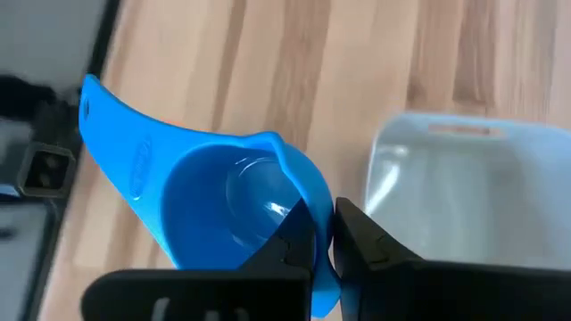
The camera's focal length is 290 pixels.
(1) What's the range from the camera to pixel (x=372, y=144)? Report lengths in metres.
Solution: 0.276 metres
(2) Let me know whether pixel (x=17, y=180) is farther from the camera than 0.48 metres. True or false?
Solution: false
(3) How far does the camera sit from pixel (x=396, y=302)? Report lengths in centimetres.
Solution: 4.9 centimetres
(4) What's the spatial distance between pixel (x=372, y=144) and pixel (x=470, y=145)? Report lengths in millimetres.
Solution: 82 millimetres
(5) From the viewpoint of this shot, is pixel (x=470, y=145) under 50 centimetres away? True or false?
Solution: true
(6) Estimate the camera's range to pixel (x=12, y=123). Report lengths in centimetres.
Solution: 30.6 centimetres
